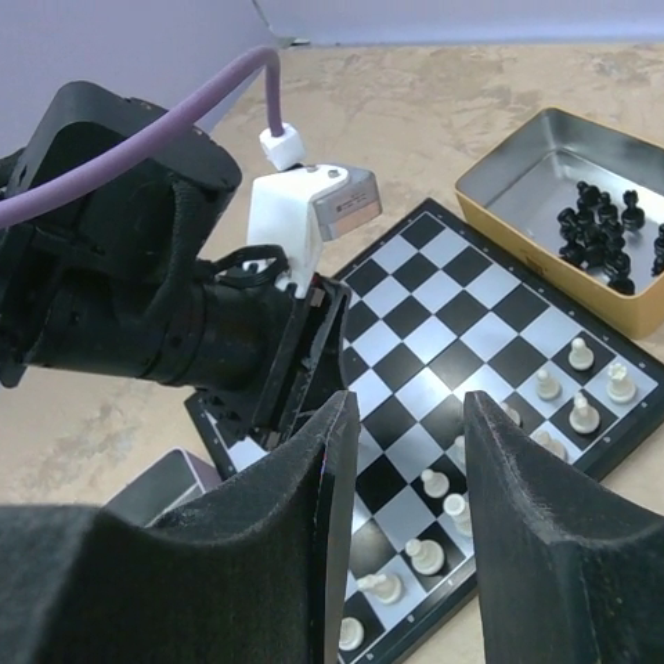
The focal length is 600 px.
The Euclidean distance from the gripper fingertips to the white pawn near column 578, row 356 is 268 mm.
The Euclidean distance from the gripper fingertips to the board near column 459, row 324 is 305 mm.
